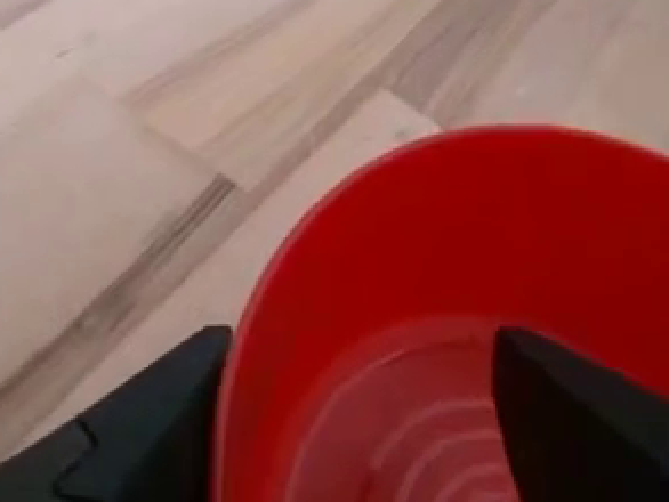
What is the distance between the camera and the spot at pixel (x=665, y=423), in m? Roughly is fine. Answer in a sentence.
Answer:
The distance between the lens and the spot at pixel (x=665, y=423) is 0.08 m.
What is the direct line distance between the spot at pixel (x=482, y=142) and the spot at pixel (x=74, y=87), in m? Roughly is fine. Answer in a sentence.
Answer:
The 3D distance between the spot at pixel (x=482, y=142) and the spot at pixel (x=74, y=87) comes to 0.09 m.
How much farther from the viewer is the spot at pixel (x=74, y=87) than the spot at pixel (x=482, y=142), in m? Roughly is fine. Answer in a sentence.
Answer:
The spot at pixel (x=74, y=87) sits deeper in the scene than the spot at pixel (x=482, y=142), by 0.04 m.
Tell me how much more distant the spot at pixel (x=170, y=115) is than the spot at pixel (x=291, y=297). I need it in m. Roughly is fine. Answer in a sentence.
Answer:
In this image, the spot at pixel (x=170, y=115) is behind the spot at pixel (x=291, y=297) by roughly 0.05 m.
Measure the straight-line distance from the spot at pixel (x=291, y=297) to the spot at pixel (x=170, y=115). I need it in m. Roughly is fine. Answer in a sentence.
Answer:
The Euclidean distance from the spot at pixel (x=291, y=297) to the spot at pixel (x=170, y=115) measures 0.07 m.
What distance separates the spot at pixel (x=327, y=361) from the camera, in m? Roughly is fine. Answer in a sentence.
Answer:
The camera's distance to the spot at pixel (x=327, y=361) comes out to 0.13 m.
